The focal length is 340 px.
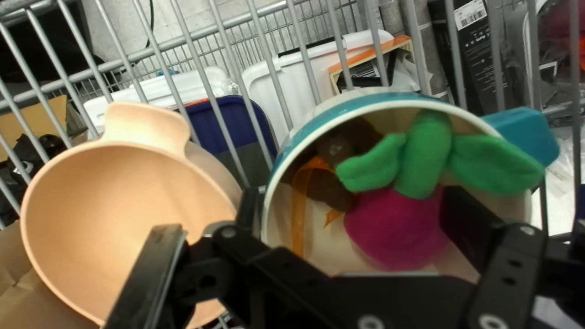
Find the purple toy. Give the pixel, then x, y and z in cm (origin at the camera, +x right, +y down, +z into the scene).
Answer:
(395,229), at (5.2, 3.3, 17.0)

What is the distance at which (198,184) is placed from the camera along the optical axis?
207mm

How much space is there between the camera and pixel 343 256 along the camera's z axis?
0.653ft

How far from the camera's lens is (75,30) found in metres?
0.191

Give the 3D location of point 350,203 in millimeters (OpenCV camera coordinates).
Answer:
(32, 21, 182)

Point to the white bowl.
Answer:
(392,97)

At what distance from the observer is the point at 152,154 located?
196 mm

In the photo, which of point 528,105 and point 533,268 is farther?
point 528,105

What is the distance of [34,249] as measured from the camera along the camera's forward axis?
18.1 centimetres

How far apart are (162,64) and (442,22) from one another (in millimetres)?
598

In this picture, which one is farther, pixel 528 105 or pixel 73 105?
pixel 73 105

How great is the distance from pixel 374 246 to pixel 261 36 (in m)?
0.132

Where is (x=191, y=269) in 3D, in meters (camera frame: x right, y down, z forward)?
(-0.031, 0.033, 0.103)

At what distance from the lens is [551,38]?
600mm

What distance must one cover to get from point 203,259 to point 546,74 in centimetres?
75.4

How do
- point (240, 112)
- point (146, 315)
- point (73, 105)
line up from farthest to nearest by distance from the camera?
point (73, 105), point (240, 112), point (146, 315)

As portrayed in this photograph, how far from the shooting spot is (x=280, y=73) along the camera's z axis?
59.2 cm

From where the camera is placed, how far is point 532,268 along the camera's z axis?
0.084 m

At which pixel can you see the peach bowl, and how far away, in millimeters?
(124, 205), 216 millimeters
